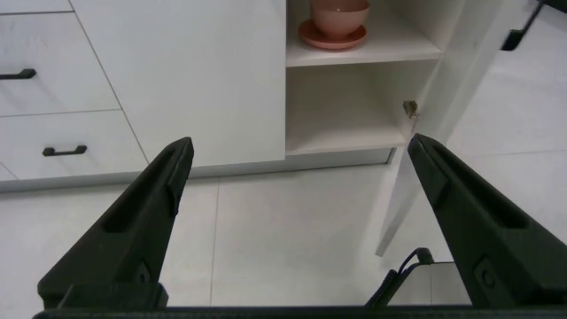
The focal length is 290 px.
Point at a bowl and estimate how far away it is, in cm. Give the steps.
Position in the image: (337, 14)
Edge pixels: (313, 19), (364, 19)
Span in pixels = 364 - 313 = 51 px
Actual span ≈ 12.1 cm
Distance from the camera = focal length * actual span / span in pixels = 290 * 12.1 / 51 = 68.8 cm
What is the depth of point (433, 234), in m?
0.798
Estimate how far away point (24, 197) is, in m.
0.872
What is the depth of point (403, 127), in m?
0.870
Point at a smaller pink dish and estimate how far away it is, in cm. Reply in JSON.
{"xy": [315, 39], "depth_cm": 68.9}
